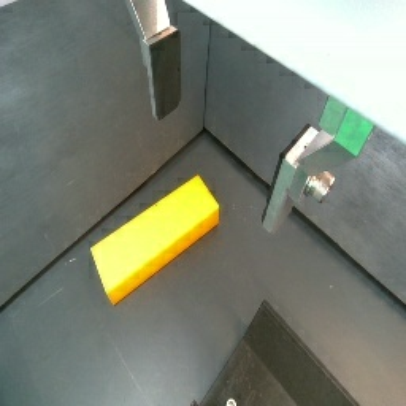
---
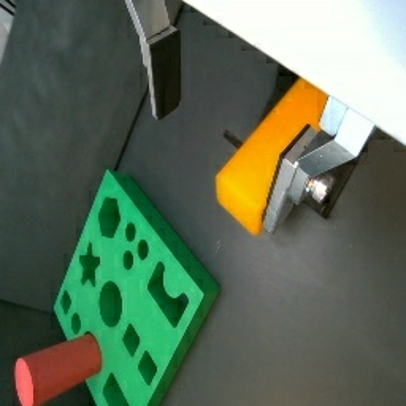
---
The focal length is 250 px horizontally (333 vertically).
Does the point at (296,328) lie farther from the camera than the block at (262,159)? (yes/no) Yes
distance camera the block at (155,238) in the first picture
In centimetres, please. Approx. 28.8 centimeters
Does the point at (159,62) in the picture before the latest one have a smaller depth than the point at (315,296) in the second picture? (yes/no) Yes
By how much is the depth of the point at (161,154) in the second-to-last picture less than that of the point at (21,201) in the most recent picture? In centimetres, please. 7.6 centimeters
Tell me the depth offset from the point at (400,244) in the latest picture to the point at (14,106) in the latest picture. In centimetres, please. Approx. 14.9 centimeters
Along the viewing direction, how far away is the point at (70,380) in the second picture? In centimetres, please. Approx. 34.0 centimeters
